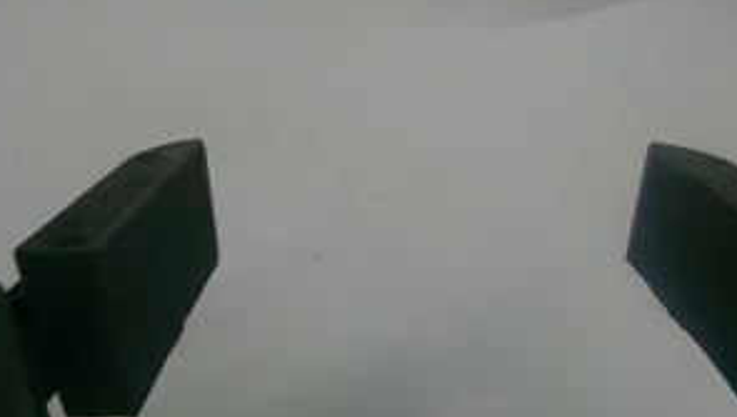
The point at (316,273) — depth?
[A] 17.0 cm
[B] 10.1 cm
A
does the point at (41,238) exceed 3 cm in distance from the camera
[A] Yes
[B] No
A
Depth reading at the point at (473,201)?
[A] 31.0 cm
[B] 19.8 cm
B
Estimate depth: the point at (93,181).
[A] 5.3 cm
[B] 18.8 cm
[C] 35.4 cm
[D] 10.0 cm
B
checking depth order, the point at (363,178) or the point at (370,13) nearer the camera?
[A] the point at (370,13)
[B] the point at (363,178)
B
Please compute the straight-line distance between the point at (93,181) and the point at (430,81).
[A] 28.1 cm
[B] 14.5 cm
B
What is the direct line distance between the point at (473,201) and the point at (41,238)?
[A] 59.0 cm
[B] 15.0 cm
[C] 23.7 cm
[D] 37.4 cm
B
